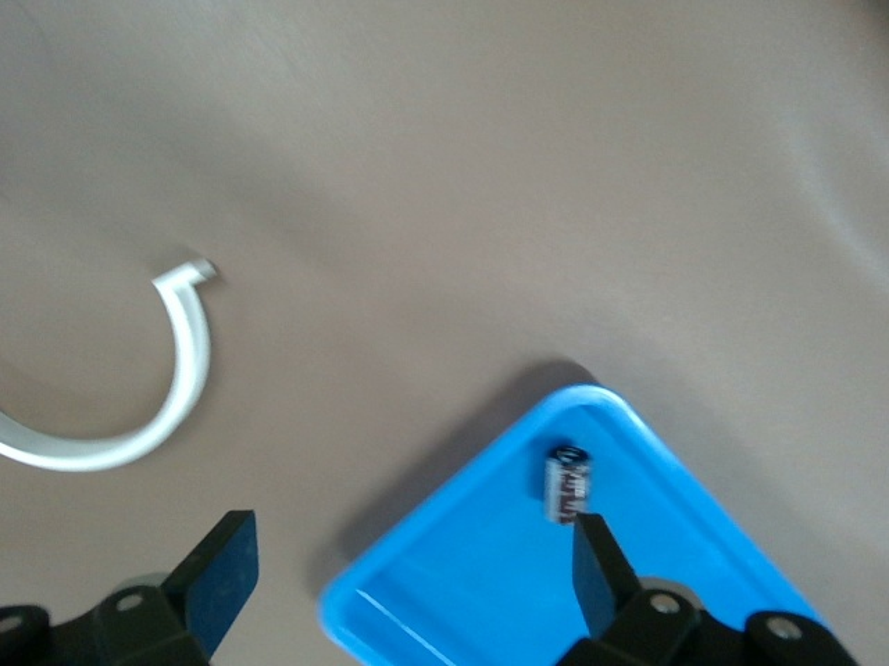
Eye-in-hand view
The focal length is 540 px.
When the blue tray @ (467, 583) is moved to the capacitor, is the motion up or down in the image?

Up

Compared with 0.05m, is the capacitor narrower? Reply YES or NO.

YES

